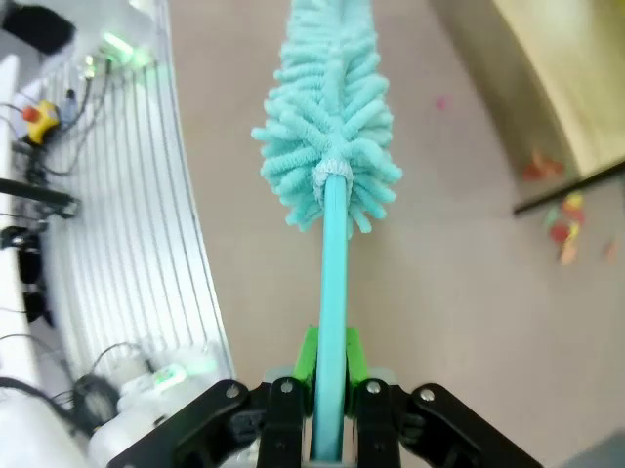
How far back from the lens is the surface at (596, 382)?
Roughly 31.1 cm.
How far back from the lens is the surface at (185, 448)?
Roughly 7.8 cm.
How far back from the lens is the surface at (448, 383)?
Roughly 37.4 cm.
